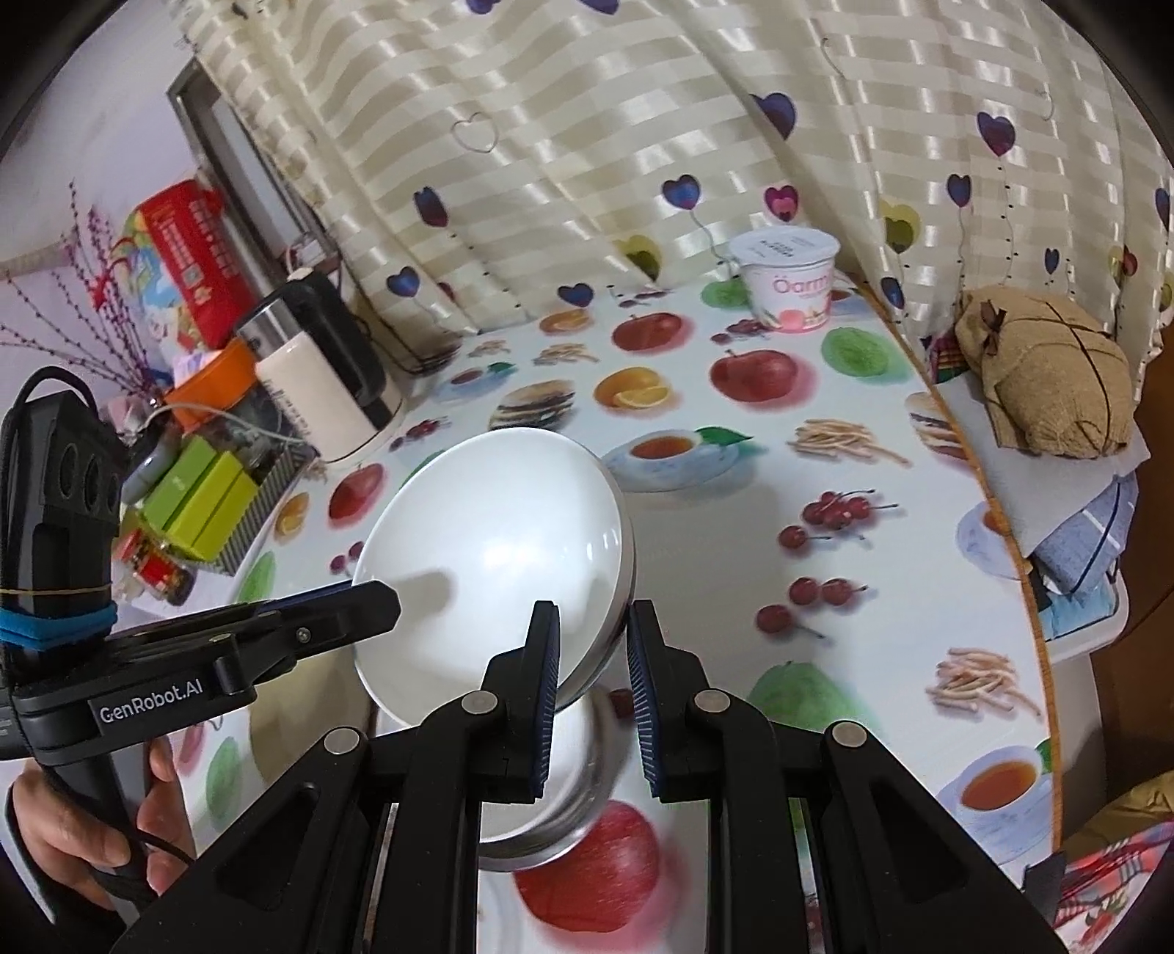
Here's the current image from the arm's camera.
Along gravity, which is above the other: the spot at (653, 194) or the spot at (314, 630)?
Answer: spot at (314, 630)
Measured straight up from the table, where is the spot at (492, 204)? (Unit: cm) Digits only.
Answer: 18.8
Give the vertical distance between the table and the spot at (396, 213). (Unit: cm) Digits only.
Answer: 23.2
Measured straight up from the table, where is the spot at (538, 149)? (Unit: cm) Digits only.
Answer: 23.3
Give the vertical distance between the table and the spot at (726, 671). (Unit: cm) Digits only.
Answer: 0.0
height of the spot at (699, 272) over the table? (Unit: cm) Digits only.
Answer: 1.6
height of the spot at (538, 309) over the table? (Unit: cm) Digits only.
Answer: 1.6
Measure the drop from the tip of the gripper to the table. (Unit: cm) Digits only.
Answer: 13.1
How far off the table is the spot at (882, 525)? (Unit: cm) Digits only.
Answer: 0.0
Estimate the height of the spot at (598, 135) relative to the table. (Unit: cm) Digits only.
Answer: 22.7
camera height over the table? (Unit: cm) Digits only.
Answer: 24.5
